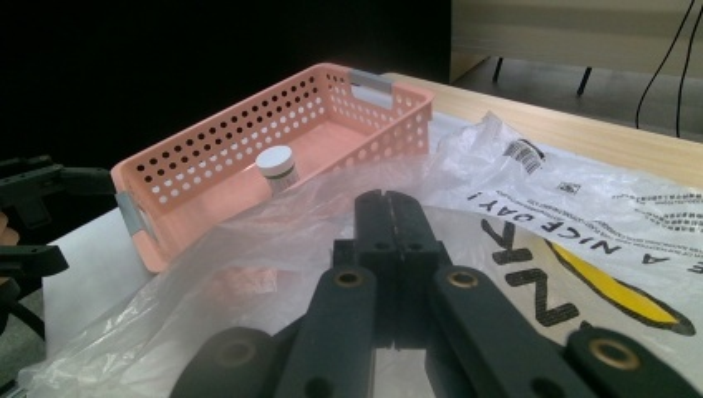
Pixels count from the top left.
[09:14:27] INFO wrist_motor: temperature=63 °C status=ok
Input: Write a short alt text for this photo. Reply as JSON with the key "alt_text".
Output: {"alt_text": "A black gripper in front of a table with plastic packaging and a basket"}
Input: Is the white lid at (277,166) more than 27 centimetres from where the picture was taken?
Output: yep
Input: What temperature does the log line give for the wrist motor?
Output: The log line gives a wrist motor temperature of 63 °C.
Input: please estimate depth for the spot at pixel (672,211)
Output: 27 centimetres
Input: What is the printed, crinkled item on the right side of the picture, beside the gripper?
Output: A plastic bag
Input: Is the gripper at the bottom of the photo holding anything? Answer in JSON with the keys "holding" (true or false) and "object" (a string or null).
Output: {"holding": false, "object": null}
